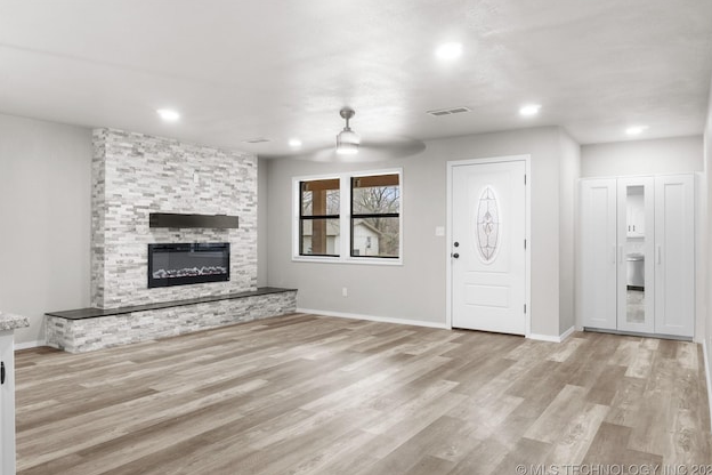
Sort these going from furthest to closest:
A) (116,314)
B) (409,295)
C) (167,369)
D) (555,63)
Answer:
(409,295)
(116,314)
(167,369)
(555,63)

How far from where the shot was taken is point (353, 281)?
7.14 meters

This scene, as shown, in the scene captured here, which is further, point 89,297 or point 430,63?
point 89,297

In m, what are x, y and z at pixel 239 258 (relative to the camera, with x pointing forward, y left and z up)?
(7.26, 1.70, -0.31)

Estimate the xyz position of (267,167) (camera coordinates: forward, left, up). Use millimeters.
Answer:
(8048, 1421, 1127)

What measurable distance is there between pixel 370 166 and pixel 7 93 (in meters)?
4.13

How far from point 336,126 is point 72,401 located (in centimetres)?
351

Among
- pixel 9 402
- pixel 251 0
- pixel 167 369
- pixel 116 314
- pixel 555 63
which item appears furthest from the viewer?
pixel 116 314

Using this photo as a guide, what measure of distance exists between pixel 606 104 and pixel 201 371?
14.1 ft

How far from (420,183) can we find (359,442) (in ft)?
13.8

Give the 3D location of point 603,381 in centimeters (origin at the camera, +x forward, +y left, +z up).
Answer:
(398, -198, -116)

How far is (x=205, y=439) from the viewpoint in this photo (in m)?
2.86

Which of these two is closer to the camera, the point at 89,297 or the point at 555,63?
the point at 555,63

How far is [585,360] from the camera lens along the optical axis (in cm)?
467

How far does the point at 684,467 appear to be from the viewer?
2.51 metres

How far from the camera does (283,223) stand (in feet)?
25.9

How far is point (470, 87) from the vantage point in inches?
159

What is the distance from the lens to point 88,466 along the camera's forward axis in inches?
99.4

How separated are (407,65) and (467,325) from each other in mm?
3614

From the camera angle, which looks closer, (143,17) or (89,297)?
(143,17)

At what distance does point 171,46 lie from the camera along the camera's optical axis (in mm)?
3213

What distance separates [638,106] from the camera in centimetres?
458

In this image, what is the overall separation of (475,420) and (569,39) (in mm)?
2428
